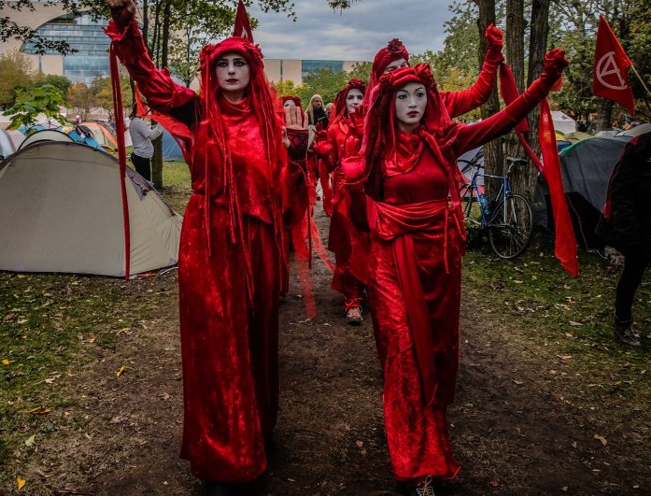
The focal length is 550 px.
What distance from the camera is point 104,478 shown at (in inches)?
116

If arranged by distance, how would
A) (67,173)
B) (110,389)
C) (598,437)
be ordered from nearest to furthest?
(598,437), (110,389), (67,173)

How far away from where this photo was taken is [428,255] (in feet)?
9.18

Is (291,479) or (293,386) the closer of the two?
(291,479)

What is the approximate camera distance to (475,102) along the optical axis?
11.8 ft

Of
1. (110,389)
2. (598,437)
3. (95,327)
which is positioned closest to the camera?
(598,437)

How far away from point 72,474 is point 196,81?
2131cm

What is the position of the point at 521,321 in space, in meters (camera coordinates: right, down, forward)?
(1.95, 0.73, 5.45)

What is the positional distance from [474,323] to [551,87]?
3070mm

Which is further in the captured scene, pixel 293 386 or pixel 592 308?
pixel 592 308

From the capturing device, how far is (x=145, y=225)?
22.9ft

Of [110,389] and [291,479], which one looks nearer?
[291,479]

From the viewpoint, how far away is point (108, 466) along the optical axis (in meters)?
3.06

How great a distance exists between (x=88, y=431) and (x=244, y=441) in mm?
1398

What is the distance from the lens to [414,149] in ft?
9.50

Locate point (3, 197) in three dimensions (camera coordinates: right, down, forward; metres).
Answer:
(-4.00, -0.63, 6.78)

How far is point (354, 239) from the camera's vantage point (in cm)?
502

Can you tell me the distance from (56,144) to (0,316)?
7.75 feet

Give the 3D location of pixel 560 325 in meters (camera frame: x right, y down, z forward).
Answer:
(2.27, 0.75, 5.29)

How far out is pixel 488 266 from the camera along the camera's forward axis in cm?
737

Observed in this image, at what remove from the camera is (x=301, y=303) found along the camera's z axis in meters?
6.00

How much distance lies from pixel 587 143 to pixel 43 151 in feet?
24.4

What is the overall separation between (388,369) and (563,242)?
4.17ft
